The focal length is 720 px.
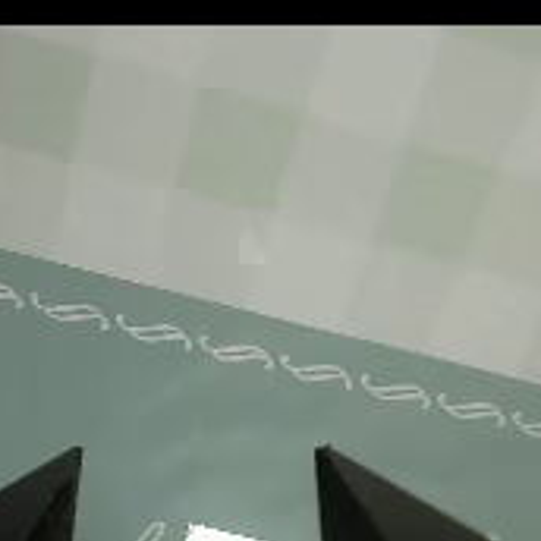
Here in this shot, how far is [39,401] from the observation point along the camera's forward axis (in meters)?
0.295

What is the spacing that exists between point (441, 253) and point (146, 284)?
0.119m

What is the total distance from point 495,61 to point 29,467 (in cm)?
24.7

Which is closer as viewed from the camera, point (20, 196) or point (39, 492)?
point (39, 492)

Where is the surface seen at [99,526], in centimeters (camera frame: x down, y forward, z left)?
(11.6, 31.3, 7.7)

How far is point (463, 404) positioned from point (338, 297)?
7.6 centimetres

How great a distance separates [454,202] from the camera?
295 mm

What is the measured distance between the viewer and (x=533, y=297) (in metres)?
0.310

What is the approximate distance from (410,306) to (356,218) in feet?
0.146

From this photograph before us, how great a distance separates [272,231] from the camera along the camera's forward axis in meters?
0.288

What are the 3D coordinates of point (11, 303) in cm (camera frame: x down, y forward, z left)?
(1.3, 28.4, 10.5)

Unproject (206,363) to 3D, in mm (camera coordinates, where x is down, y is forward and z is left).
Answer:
(39, 300, 27)

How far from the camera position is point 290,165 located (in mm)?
282

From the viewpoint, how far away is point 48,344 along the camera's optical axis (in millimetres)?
291

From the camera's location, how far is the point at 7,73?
0.259 m

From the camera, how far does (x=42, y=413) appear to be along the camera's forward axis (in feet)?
0.973

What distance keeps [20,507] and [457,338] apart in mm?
214

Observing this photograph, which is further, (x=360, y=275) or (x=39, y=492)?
(x=360, y=275)

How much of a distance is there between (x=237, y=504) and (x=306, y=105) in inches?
6.90

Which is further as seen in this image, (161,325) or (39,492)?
(161,325)

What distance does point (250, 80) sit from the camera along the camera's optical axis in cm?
27.3
